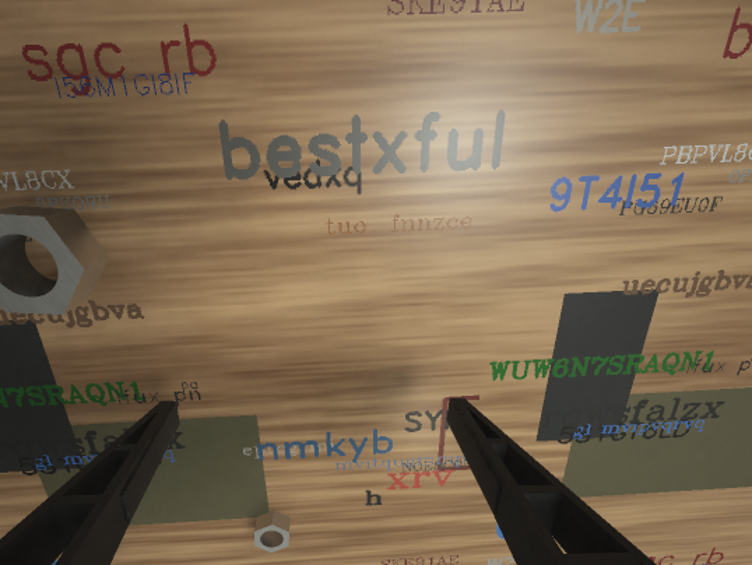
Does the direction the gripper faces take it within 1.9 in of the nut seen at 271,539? Nope.
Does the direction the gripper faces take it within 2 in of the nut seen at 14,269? Nope.
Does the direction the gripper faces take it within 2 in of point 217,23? Nope.
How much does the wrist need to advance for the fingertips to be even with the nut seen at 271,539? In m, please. About 0.024 m.
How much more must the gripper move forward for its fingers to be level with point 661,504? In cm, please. About 2.7 cm.
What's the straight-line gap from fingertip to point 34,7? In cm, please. About 14.8 cm.
